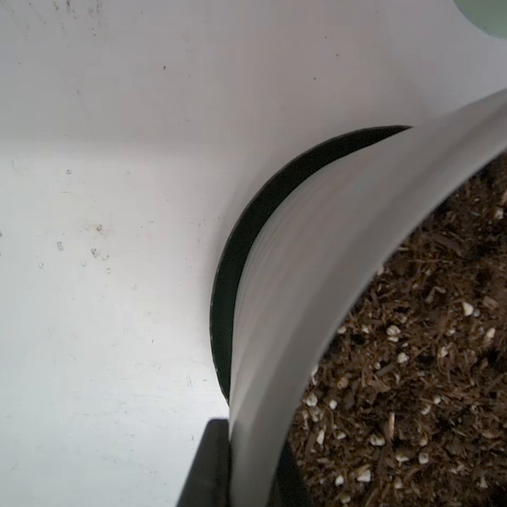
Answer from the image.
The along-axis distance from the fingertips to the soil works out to 0.050 metres.
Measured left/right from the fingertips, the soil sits 0.111 metres right.
